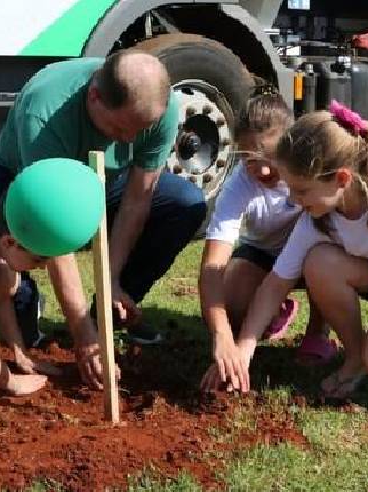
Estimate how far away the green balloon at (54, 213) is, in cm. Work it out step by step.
Edges: (3, 205), (105, 205)
Real span ≈ 28.6 cm
Span in the image = 105 − 3 = 102 px
Focal length ≈ 960 px
Distance from the camera = focal length × real span ÷ span in the image = 960 × 28.6 ÷ 102 = 269.2 cm
